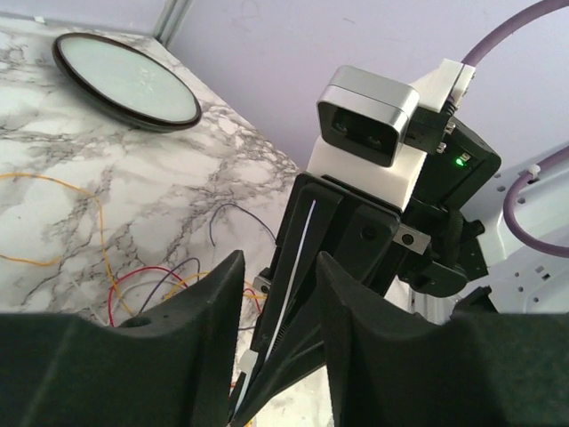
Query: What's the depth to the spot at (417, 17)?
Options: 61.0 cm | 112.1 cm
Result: 61.0 cm
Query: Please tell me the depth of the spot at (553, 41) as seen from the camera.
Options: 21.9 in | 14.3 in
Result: 21.9 in
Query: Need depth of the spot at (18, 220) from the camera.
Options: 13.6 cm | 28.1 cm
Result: 28.1 cm
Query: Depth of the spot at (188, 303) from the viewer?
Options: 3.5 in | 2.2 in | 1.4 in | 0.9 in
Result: 3.5 in
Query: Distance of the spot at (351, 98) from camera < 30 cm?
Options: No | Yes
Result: Yes
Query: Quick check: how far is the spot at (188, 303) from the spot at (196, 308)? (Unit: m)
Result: 0.005 m.
